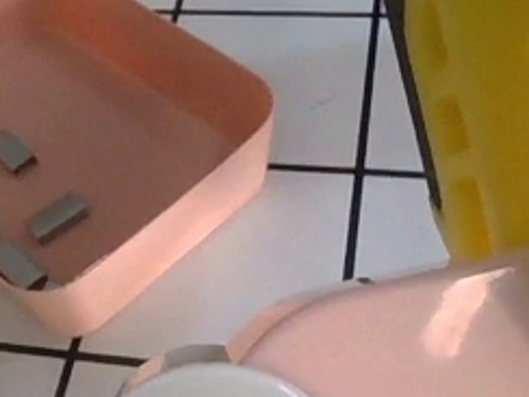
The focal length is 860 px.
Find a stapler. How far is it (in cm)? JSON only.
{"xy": [423, 365], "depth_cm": 7.5}
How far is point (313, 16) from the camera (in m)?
0.42
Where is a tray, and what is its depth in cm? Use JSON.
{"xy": [207, 189], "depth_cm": 32.3}
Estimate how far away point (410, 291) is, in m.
0.07
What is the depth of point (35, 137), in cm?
39.7
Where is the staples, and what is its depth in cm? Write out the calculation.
Pixel: (63, 218)
Edges: (33, 233), (84, 199)
Apparent size = √((84 - 33)² + (233 - 199)²) = 61 px
Real size ≈ 2.6 cm
Distance from the camera = focal length × real size / apparent size = 860 × 2.6 / 61 = 36.7 cm
